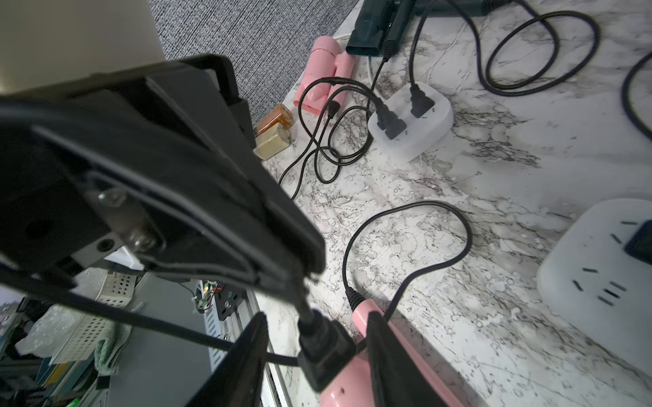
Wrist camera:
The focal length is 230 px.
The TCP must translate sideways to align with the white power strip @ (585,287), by 8 in right.
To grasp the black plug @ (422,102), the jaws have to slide right.
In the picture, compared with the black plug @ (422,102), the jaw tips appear lower.
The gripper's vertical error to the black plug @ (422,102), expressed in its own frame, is 2 in up.
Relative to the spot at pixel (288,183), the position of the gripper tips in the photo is lower.
